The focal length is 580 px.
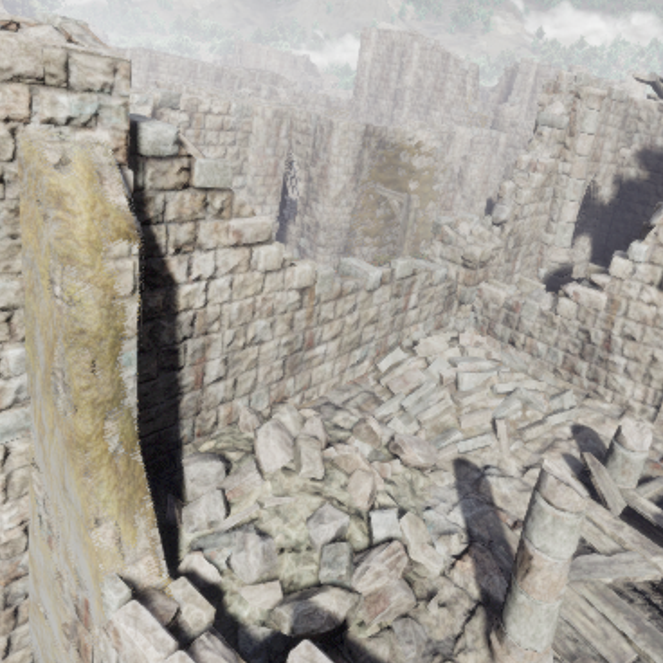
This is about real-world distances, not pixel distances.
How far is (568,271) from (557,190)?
2613 mm

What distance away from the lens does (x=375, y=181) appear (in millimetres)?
23640

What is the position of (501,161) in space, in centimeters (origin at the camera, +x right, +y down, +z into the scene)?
(1195, -1200, 3804)

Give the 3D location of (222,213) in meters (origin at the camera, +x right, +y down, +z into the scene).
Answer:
(-1.41, -1.61, 7.85)

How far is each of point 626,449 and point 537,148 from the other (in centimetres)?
923

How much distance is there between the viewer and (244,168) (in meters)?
19.2

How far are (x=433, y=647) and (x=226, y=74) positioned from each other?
140 ft

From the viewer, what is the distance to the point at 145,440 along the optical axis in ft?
27.8

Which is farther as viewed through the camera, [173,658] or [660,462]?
[660,462]

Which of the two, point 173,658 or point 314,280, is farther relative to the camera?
point 314,280

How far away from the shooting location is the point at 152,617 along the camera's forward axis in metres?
6.05

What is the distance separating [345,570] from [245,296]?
3.89 meters

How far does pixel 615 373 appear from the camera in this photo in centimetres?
1174

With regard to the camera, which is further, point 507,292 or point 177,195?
point 507,292

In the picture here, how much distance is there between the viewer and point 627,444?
29.1ft

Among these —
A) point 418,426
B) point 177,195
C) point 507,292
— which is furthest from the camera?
point 507,292

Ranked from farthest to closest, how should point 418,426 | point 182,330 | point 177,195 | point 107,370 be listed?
point 418,426 → point 182,330 → point 177,195 → point 107,370

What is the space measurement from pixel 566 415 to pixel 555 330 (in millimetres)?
2308

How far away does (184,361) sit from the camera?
8.41 meters

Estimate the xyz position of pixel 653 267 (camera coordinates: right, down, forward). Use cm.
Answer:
(645, -125, 1067)

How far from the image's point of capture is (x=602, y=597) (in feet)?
23.9

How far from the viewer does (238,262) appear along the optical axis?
27.6ft

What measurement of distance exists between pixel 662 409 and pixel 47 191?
1117cm
